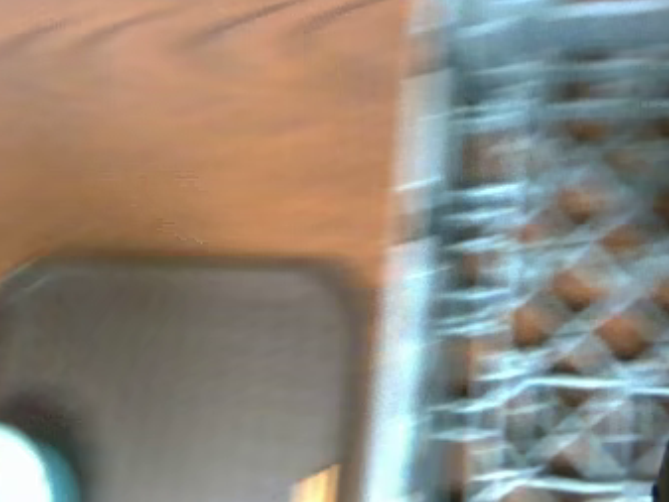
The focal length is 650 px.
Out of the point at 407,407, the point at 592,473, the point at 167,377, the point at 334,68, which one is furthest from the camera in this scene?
the point at 334,68

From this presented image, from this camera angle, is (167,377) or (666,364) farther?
(167,377)

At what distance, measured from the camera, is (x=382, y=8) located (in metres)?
0.488

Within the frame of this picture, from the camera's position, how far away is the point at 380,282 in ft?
1.385

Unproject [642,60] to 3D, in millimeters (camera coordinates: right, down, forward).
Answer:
(183, -113, 385)

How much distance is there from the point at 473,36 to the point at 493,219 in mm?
110

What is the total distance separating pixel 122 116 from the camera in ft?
1.725

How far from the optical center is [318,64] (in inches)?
19.22

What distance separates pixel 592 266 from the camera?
37.7 cm

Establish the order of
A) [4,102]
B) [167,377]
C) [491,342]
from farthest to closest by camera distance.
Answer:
[4,102], [167,377], [491,342]

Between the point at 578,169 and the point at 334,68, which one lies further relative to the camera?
the point at 334,68

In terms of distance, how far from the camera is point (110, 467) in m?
0.431

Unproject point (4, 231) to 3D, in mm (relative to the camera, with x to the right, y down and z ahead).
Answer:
(-269, -16, 522)

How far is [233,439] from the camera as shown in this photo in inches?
16.30

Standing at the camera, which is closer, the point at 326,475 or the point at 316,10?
the point at 326,475

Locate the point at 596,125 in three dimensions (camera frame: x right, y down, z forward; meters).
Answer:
(0.161, -0.077, 0.397)

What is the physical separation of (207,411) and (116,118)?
0.840ft

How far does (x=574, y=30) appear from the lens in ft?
1.240

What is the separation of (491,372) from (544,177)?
0.124 m

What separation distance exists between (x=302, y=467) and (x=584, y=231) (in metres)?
0.223

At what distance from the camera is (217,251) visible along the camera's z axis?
462 millimetres

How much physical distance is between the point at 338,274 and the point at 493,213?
0.354 feet

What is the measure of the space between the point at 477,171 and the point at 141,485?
29.9 centimetres
